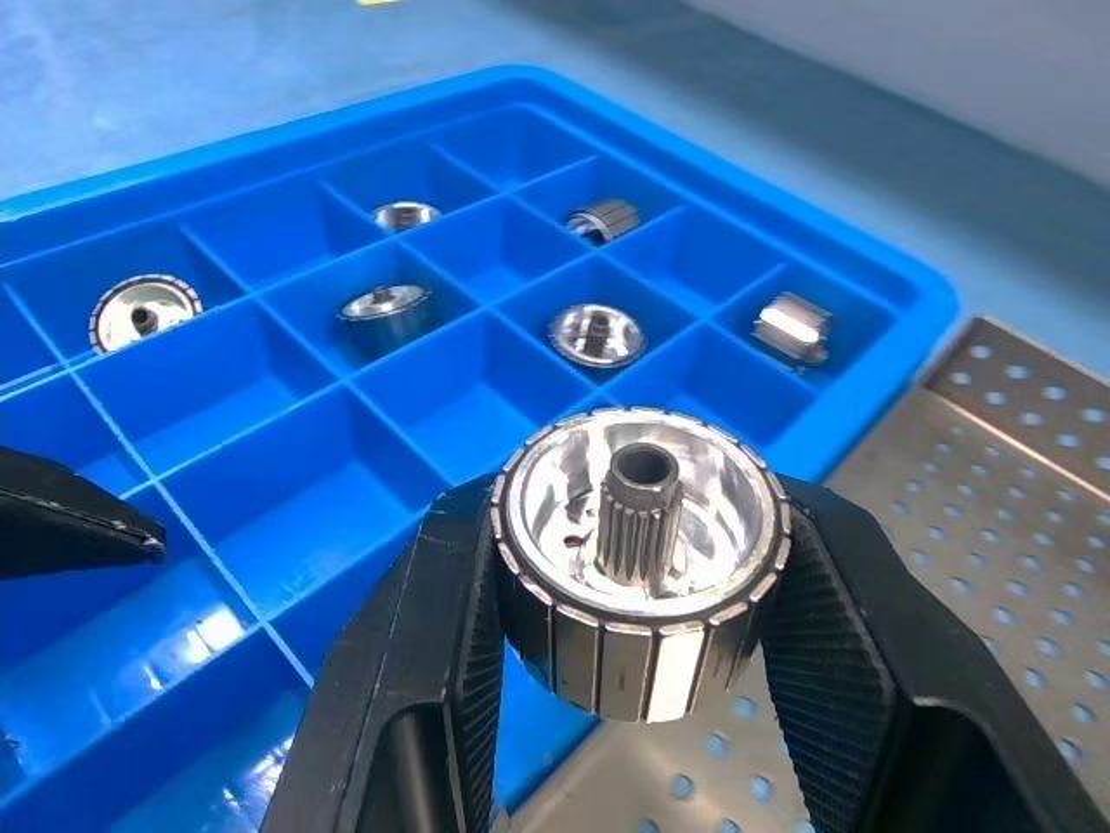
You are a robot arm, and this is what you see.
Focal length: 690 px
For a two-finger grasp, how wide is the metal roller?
Roughly 31 mm.

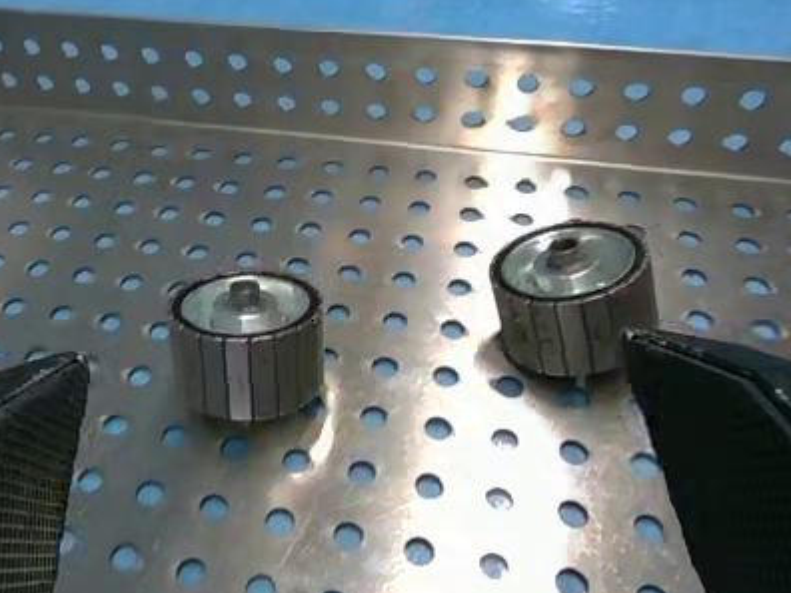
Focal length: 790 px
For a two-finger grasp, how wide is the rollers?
Roughly 40 mm.

